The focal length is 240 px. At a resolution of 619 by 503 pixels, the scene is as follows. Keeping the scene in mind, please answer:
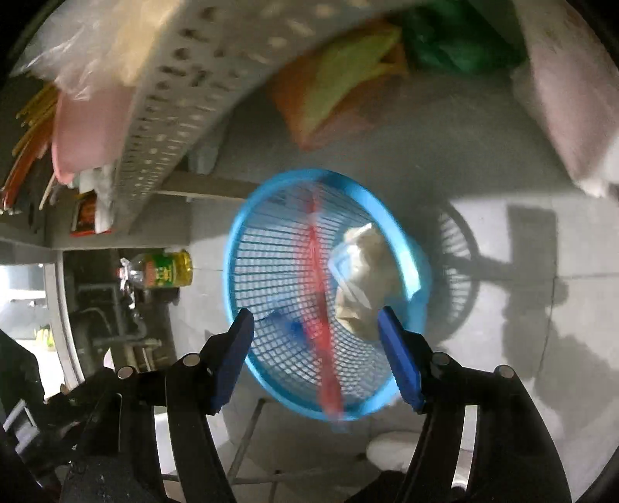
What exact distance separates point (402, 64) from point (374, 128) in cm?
14.0

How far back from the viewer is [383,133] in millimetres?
381

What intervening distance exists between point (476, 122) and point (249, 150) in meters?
0.59

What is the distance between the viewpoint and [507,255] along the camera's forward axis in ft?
0.87

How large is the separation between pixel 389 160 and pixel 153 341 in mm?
1587

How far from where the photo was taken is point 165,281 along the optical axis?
84.0 cm

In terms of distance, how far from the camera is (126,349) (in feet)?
3.66

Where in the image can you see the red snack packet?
[321, 310]

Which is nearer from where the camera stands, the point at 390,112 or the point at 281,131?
the point at 390,112

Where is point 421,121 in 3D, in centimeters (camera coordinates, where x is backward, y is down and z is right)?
(-33.3, -22.9, 18.1)

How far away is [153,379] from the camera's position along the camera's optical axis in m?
0.06

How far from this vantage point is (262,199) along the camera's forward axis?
28.2 cm

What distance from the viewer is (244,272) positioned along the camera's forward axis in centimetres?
31.2

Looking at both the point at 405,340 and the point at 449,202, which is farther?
the point at 449,202

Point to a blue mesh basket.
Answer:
(248, 217)

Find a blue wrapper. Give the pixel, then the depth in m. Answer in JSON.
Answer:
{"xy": [290, 329], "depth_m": 0.302}

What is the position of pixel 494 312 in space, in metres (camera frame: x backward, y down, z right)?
(-0.278, 0.085, 0.268)

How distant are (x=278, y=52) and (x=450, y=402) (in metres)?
0.19

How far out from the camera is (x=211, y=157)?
2.432 feet
